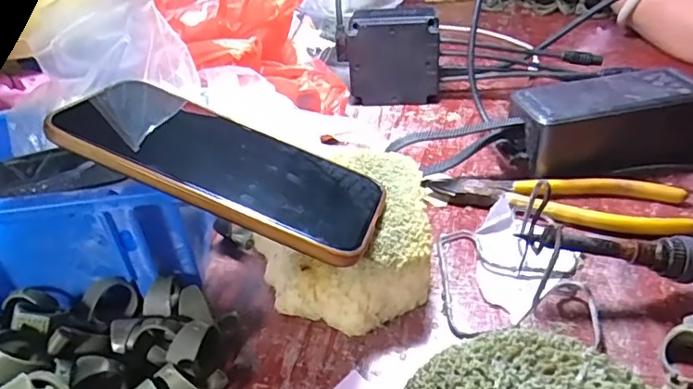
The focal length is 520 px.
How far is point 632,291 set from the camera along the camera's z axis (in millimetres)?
276

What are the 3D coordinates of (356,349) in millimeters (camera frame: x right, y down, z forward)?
(5, 77, 260)

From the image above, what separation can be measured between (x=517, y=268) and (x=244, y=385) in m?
0.157

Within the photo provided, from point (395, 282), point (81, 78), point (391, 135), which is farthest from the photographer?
point (391, 135)

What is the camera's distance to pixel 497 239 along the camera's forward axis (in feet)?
1.037

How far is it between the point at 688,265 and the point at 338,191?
0.174m

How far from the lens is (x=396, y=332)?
0.876 feet

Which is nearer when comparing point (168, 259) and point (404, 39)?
point (168, 259)

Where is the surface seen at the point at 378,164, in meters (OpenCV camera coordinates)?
(0.020, -0.018, 0.320)

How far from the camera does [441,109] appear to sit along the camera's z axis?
46.6cm

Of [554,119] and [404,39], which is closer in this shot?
[554,119]

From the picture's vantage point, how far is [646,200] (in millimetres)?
338

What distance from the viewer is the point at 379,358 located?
0.839 feet

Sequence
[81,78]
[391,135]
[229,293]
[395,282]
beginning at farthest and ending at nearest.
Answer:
[391,135]
[81,78]
[229,293]
[395,282]

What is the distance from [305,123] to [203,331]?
0.168 m

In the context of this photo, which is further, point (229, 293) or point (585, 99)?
point (585, 99)

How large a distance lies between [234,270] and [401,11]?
0.891 ft

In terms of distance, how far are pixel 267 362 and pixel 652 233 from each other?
0.764ft

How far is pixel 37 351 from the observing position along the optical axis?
246 millimetres

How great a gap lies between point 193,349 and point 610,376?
0.572 feet

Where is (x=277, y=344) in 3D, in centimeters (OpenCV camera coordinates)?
(-3.5, 7.7, 26.8)

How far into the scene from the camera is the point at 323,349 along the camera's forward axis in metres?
0.263

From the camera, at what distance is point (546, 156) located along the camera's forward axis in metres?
0.353
